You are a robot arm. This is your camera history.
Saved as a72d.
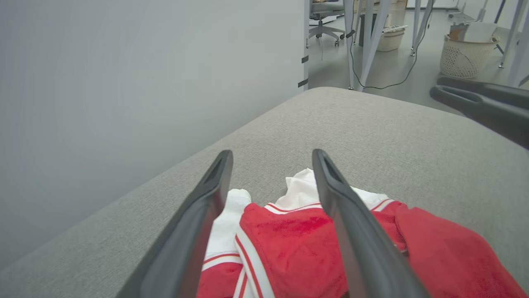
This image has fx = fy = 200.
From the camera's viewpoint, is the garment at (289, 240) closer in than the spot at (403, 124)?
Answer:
yes
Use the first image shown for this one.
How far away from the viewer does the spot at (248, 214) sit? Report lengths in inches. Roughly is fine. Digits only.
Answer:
9
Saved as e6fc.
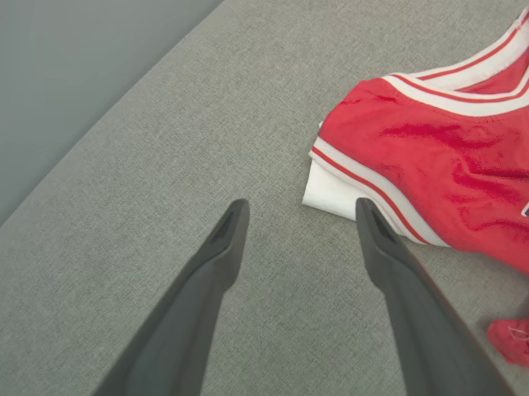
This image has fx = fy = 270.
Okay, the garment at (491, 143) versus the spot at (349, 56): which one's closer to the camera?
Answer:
garment at (491, 143)
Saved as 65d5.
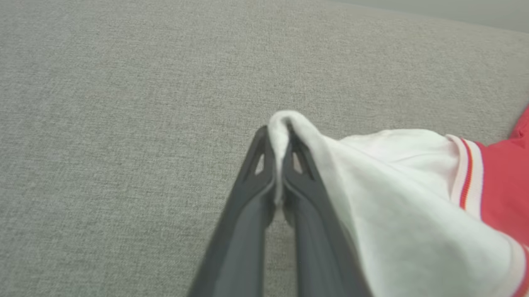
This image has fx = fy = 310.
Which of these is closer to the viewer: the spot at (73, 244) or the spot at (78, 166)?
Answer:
spot at (73, 244)
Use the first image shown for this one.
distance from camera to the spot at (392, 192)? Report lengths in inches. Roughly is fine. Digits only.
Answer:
11
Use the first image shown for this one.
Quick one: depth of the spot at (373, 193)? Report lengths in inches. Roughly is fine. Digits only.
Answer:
11
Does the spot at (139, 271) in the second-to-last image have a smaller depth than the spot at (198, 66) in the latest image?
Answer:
yes
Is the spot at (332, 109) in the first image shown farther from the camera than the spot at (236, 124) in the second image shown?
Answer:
yes
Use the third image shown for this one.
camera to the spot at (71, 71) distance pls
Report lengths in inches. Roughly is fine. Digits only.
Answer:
9
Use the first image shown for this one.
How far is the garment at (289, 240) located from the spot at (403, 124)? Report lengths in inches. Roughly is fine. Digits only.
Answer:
15
